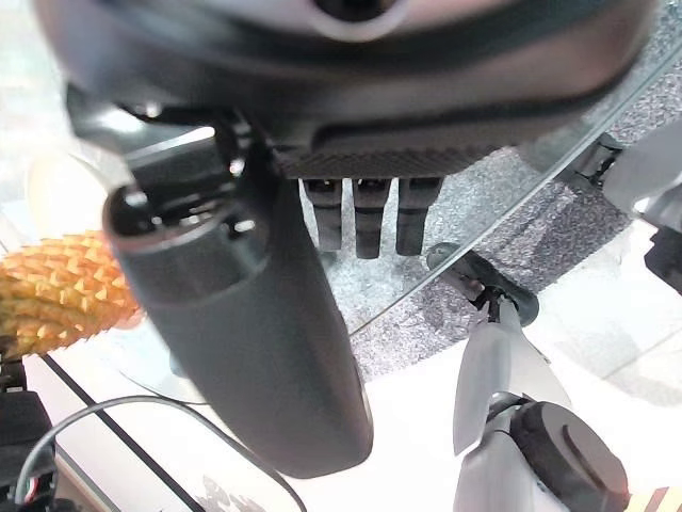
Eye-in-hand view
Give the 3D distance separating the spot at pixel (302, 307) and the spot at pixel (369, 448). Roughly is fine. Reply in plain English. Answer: Close to 66 mm.
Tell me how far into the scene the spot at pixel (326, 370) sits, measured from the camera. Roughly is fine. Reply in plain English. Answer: It's about 80 mm away.
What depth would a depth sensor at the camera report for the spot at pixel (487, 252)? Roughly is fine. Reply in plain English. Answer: It's roughly 681 mm from the lens.
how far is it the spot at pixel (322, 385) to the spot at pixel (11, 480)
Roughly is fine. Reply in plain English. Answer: Roughly 243 mm in a straight line.
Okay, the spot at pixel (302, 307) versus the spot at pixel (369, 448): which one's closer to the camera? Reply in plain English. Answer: The spot at pixel (302, 307), by the look of it.
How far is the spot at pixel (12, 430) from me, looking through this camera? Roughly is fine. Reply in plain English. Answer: About 200 mm from the camera.
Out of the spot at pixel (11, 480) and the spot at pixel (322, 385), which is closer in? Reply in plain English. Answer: The closer one is the spot at pixel (322, 385).
